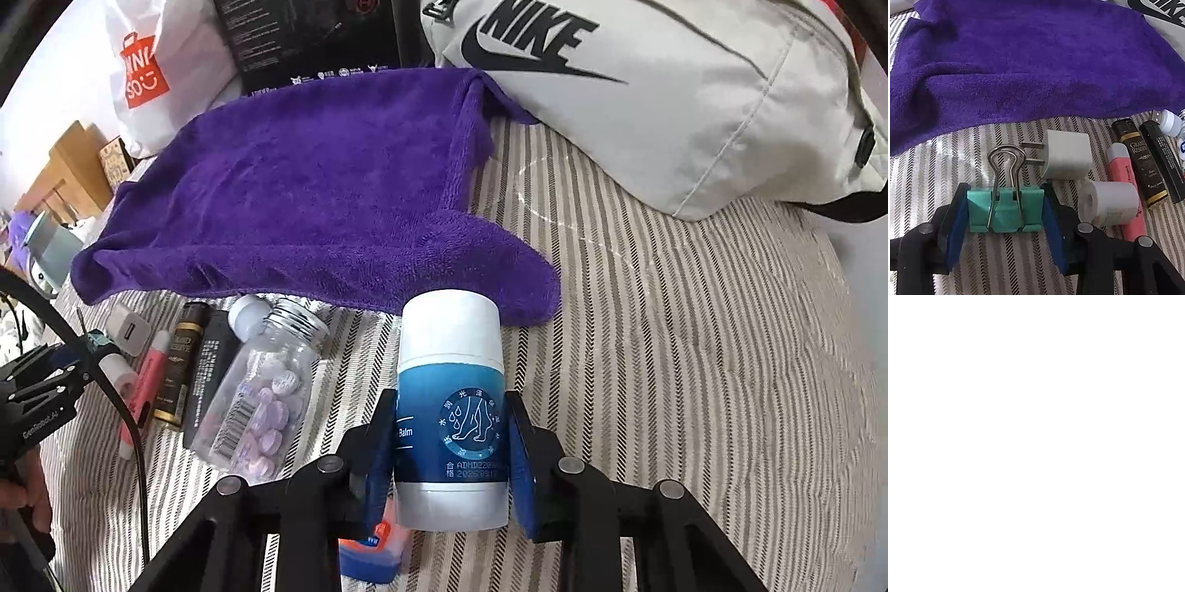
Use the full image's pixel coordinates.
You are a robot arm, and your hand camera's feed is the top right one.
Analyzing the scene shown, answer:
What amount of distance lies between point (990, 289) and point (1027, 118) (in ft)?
0.388

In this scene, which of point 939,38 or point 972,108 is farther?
point 939,38

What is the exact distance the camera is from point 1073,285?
0.341 feet

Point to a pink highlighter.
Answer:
(1121, 168)

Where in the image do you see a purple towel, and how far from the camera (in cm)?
(1025, 60), 18.6 cm

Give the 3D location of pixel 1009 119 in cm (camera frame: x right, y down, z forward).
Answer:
(-2.0, -2.0, 14.9)

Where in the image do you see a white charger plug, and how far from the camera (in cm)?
(1064, 155), 12.1 cm

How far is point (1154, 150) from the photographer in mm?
163

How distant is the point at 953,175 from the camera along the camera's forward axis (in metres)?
0.125

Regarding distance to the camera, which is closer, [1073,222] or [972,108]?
[1073,222]

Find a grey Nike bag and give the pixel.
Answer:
(1170, 13)

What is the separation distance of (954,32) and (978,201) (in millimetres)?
185

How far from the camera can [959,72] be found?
13.2cm

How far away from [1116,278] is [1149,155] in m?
0.096

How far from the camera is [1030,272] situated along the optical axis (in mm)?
105

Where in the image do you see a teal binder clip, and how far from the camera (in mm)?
(1006,210), 104 mm

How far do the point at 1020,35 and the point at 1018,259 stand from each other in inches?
8.46

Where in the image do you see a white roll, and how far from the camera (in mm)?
(1110, 204), 110 mm

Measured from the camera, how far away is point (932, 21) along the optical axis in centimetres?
15.1

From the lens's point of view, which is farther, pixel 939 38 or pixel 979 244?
pixel 939 38

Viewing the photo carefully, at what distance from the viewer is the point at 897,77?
0.097 meters

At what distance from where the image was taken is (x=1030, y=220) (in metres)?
0.109

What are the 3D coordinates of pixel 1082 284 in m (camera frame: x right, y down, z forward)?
(0.015, 0.042, 0.053)
